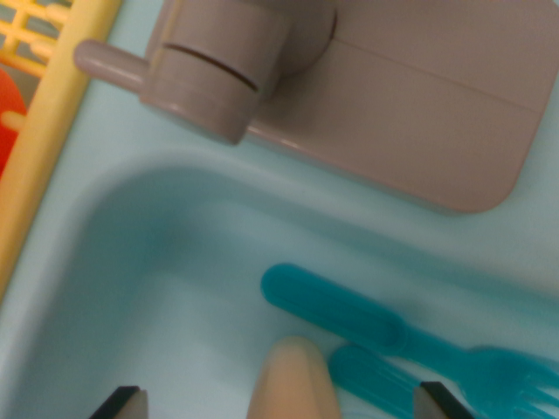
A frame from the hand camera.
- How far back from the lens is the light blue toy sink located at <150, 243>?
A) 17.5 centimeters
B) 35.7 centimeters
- A
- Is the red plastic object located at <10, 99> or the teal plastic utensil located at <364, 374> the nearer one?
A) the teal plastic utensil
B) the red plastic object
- B
